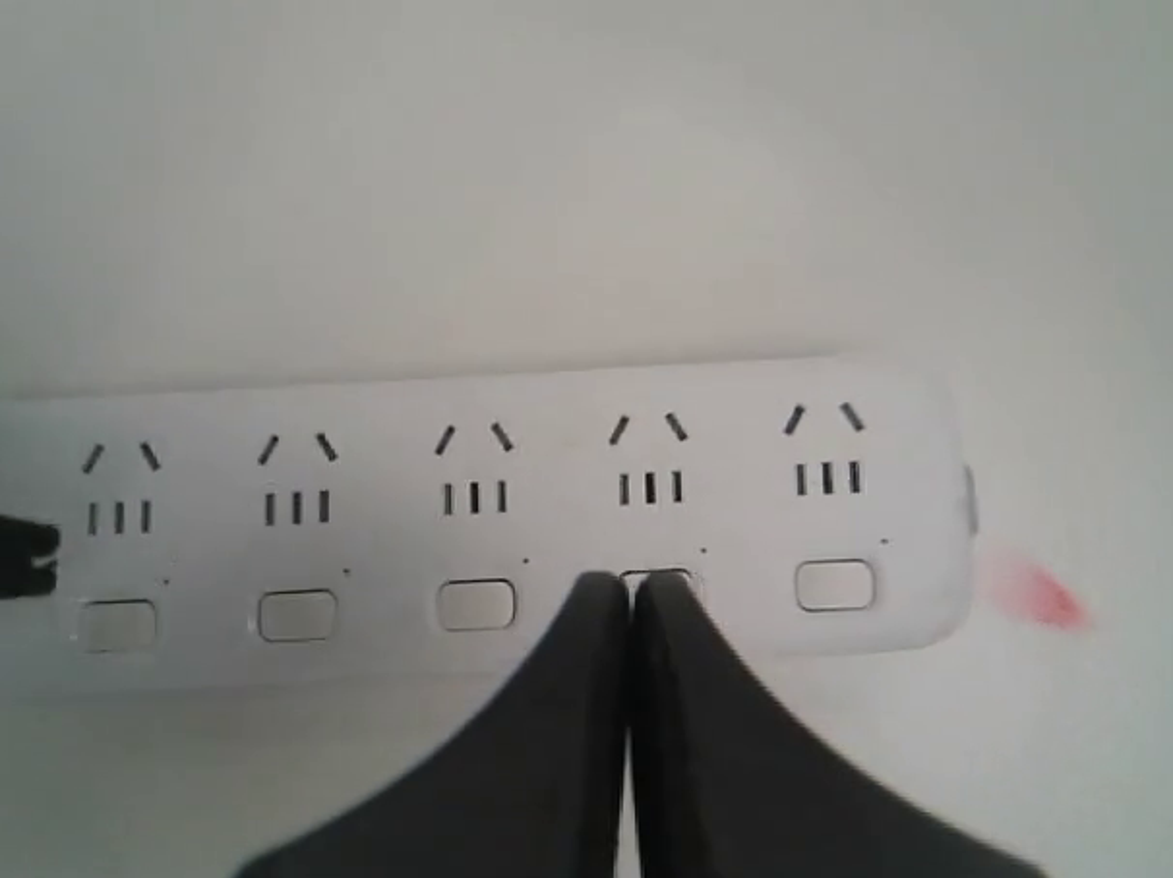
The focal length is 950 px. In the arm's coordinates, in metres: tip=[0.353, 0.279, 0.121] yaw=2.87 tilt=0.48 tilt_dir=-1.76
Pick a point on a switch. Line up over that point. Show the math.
Switch: pixel (827, 585)
Spot straight below the gripper: (635, 614)
Offset right in the picture: about 0.044 m
Offset up in the picture: about 0.009 m
Picture right, in the arm's axes = (cos(yaw), sin(yaw)) = (cos(2.87), sin(2.87)) = (-0.963, 0.268)
Picture up, in the arm's axes = (-sin(yaw), cos(yaw)) = (-0.268, -0.963)
Move = offset right * picture right + offset up * picture up = 0.044 * (-0.963, 0.268) + 0.009 * (-0.268, -0.963) = (-0.045, 0.003) m
New position = tip + move = (0.353, 0.279) + (-0.045, 0.003) = (0.308, 0.282) m
Distance to move = sqrt((-0.045)^2 + 0.003^2) = 0.045 m
Lined up before the move (within 0.02 m)? 0.045 >= 0.02, so no
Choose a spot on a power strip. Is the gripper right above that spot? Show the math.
Power strip: pixel (302, 532)
Spot straight below the gripper: (635, 614)
Offset right in the picture: about -0.080 m
Offset up in the picture: about 0.019 m
Picture right, in the arm's axes = (cos(yaw), sin(yaw)) = (cos(2.87), sin(2.87)) = (-0.963, 0.268)
Picture up, in the arm's axes = (-sin(yaw), cos(yaw)) = (-0.268, -0.963)
Move = offset right * picture right + offset up * picture up = -0.080 * (-0.963, 0.268) + 0.019 * (-0.268, -0.963) = (0.072, -0.040) m
New position = tip + move = (0.353, 0.279) + (0.072, -0.040) = (0.425, 0.239) m
Distance to move = sqrt(0.072^2 + (-0.040)^2) = 0.082 m
Lined up (within 0.02 m)? 0.082 >= 0.02, so no
